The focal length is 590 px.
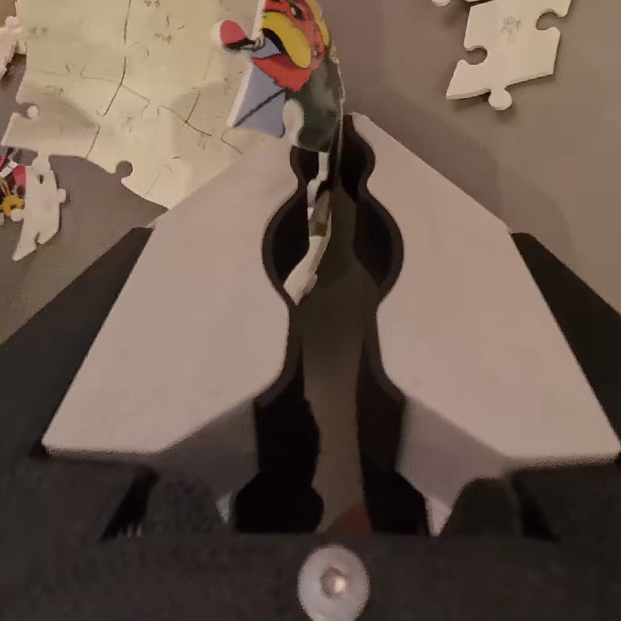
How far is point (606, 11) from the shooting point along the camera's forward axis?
0.13m

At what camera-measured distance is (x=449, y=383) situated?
7.4 centimetres

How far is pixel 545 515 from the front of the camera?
0.210ft

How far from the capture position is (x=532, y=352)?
0.08 m

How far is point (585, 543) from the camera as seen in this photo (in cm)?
6.2

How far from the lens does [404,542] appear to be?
0.06 meters

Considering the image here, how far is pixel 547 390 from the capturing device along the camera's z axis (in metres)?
0.07

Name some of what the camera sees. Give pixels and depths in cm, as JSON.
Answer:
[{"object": "partly built puzzle ball shell", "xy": [130, 21], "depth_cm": 14.8}]

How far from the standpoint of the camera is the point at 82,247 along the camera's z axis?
0.24 m
